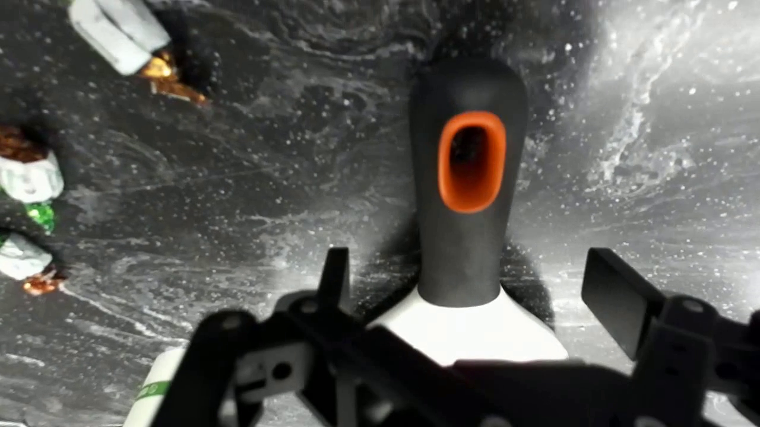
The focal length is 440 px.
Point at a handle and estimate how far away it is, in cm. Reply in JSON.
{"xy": [468, 102], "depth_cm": 12.4}
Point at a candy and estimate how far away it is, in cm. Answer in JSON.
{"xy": [117, 24], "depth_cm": 11.8}
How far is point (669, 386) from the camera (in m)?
0.079
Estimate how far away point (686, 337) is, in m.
0.095
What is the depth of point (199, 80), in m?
0.145
